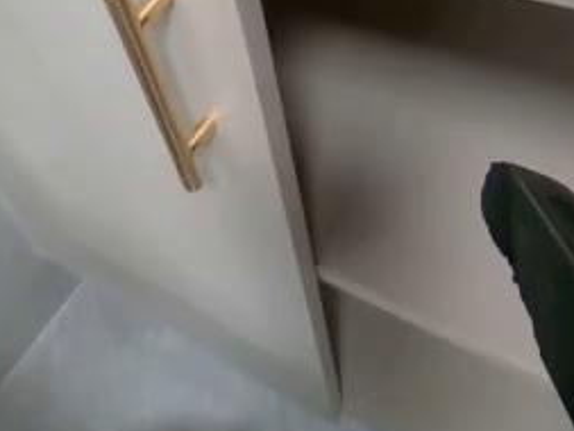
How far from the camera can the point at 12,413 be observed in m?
0.977

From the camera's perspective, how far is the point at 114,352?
99.5cm

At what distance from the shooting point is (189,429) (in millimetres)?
938

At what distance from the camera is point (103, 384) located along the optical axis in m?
0.976

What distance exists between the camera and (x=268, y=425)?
92.9 centimetres

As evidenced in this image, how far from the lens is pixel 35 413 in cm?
97.2
